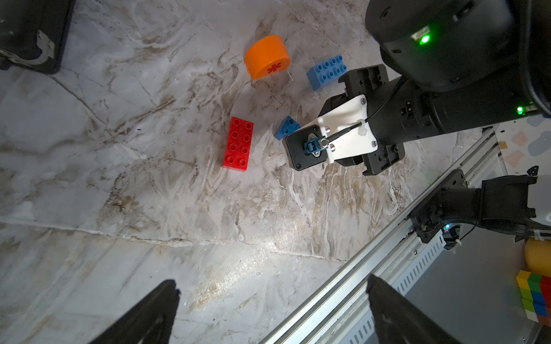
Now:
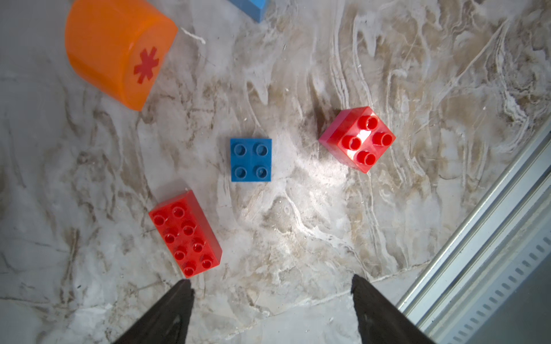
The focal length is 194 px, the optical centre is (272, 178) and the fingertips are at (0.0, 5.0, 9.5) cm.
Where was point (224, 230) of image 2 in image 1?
[252, 160]
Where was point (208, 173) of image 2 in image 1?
[263, 126]
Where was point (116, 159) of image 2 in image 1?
[226, 87]
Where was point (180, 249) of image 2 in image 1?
[235, 144]
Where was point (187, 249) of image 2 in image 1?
[237, 147]
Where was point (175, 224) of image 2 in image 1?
[242, 130]
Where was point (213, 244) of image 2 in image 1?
[247, 159]
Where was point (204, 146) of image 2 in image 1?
[269, 114]
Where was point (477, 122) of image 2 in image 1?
[379, 191]
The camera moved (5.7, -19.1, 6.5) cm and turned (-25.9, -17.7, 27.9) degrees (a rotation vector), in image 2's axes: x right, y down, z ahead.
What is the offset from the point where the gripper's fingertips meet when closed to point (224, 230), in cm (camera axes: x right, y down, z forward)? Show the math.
In image 1: (252, 160)
Lens distortion: small
With the camera's turn undone = (252, 160) rotated by (25.9, 17.7, -27.9) degrees = (282, 62)
Shift in y = 62 − 230 = -168 px
Pixels from centre = 62 − 178 = -116 px
Depth = (focal length × move down − pixels from centre × move ahead) / shift = (194 × (-19.1) − (-116) × 6.5) / (-168) = (-3705.4 − (-754)) / (-168) = -2951.4 / (-168) = 17.6 cm
Right of the camera ≈ -4.4 cm
Down from the camera ≈ 4.4 cm
From the fingertips = (right, down, depth) − fingertips = (-4.4, 4.4, 17.6) − (0.0, 5.0, 9.5) = (-4.4, -0.6, 8.1) cm
Between the fingers? no
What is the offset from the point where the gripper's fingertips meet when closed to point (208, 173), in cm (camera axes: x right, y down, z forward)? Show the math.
In image 1: (263, 126)
Lens distortion: small
With the camera's turn undone = (263, 126) rotated by (25.9, 17.7, -27.9) degrees = (272, 10)
Shift in y = 10 − 173 = -163 px
Pixels from centre = 10 − 178 = -168 px
Depth = (focal length × move down − pixels from centre × move ahead) / shift = (194 × (-19.1) − (-168) × 6.5) / (-163) = (-3705.4 − (-1092)) / (-163) = -2613.4 / (-163) = 16.0 cm
Right of the camera = (x − centre x) × depth / focal length = (208 − 272) × 16.0 / 194 = -5.3 cm
Down from the camera = (y − centre y) × depth / focal length = (173 − 178) × 16.0 / 194 = -0.4 cm
From the fingertips = (right, down, depth) − fingertips = (-5.3, -0.4, 16.0) − (0.0, 5.0, 9.5) = (-5.3, -5.4, 6.5) cm
Between the fingers? no
